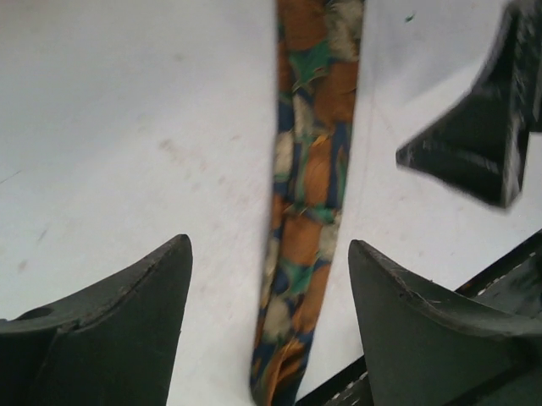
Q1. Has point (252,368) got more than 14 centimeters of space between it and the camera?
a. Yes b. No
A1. a.

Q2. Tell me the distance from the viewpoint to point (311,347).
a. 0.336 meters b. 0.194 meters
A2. a.

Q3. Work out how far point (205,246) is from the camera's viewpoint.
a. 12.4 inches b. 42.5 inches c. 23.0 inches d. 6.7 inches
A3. a.

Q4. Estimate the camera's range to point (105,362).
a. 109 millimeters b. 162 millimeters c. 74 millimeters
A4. c.

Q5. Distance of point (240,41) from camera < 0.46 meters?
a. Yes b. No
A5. a.

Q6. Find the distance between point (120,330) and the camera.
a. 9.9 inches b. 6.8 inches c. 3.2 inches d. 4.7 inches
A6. c.

